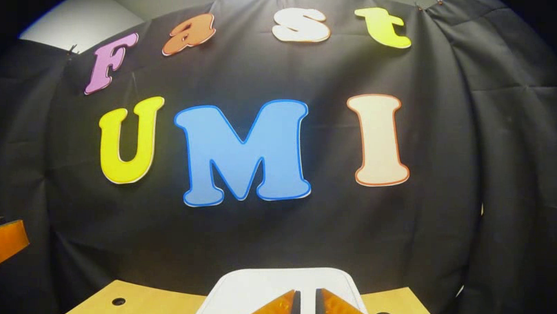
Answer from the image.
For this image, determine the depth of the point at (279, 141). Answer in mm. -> 577 mm
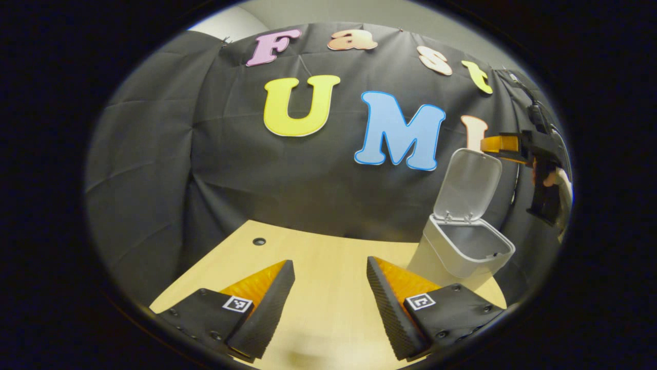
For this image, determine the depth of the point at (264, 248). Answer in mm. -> 595 mm
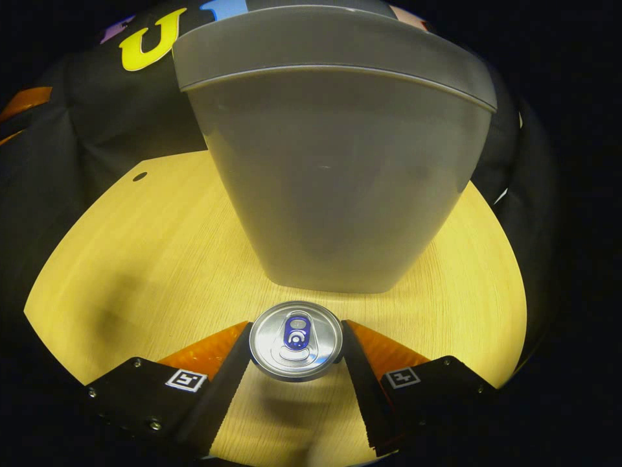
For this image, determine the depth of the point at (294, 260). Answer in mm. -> 191 mm
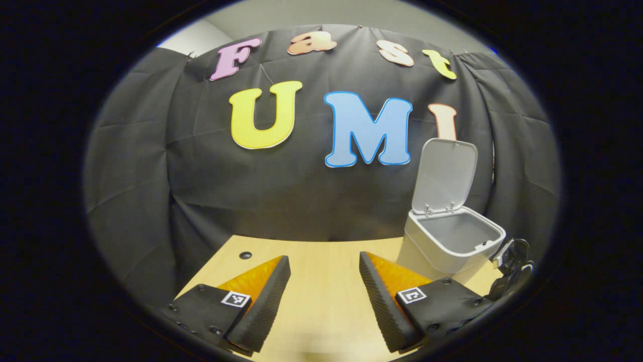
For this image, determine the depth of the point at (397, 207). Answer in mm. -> 635 mm
